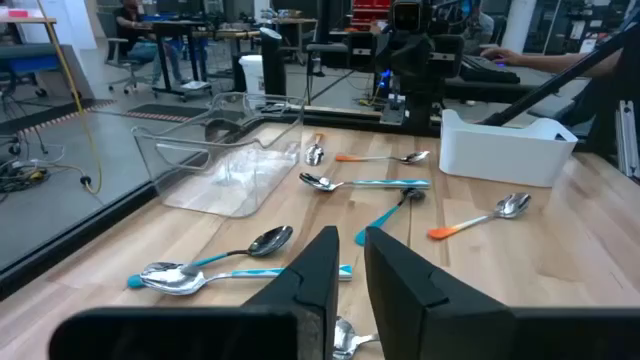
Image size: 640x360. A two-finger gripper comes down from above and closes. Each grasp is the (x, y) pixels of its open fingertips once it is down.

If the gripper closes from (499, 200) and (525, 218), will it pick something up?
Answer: Yes

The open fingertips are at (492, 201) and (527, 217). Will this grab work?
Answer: Yes

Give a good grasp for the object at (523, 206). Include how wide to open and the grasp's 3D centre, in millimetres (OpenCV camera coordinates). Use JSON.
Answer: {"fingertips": [[497, 199], [527, 219]], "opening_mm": 54, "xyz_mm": [260, 36, 443]}

